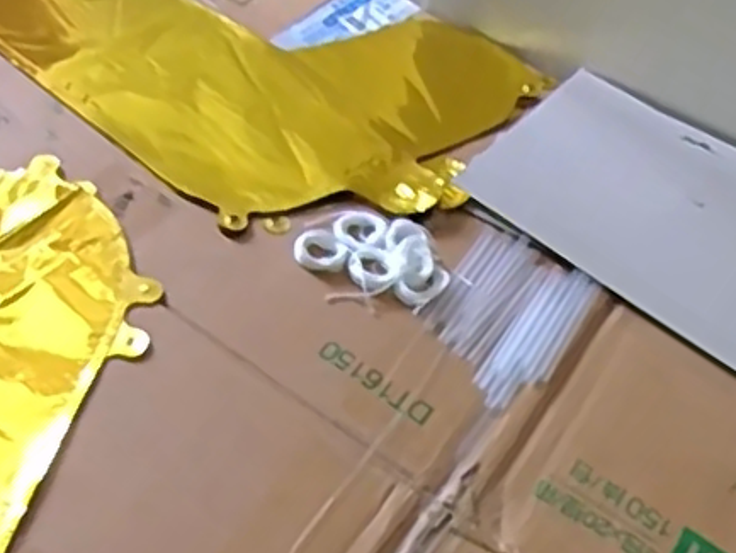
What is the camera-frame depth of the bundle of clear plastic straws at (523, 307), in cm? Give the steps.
Edge pixels: (584, 274), (489, 410)
Actual span across the line of sight: about 8.7 cm
Span in the image = sqrt((584 - 489)^2 + (410 - 274)^2) = 166 px
Focal length: about 960 px
Depth = focal length * actual span / span in the image = 960 * 8.7 / 166 = 50.3 cm
